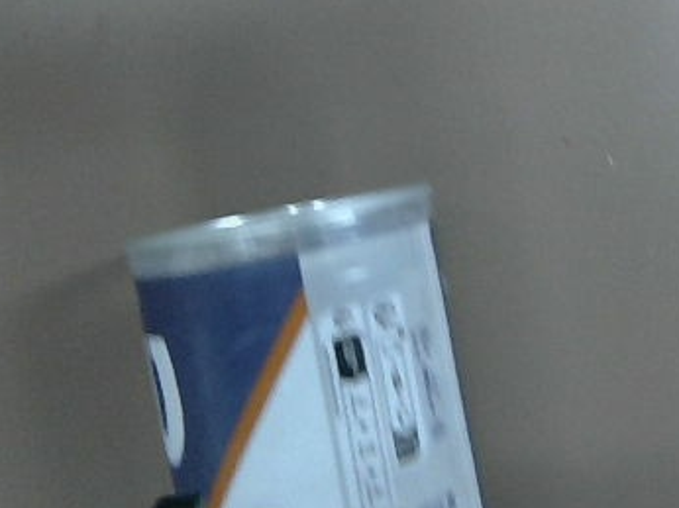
How do pixel (208, 454) and pixel (63, 393) compare, which is closer to the camera?
pixel (208, 454)
How do pixel (599, 150) and pixel (252, 442) compare, which is closer to the camera?
pixel (252, 442)
Please report the distance between the lens and pixel (491, 93). I need it in meters.
about 0.27 m
So how far away from us is pixel (12, 171) in this picture? I need it in meters.
about 0.26 m
Find the depth of pixel (630, 450). I need it in meters.
about 0.28 m
how far between pixel (599, 150) and pixel (63, 393)
I need it in meters.
about 0.17 m
Not the pixel distance, the real one: how far is pixel (630, 450) from pixel (208, 454)? I need it in meters.
about 0.15 m
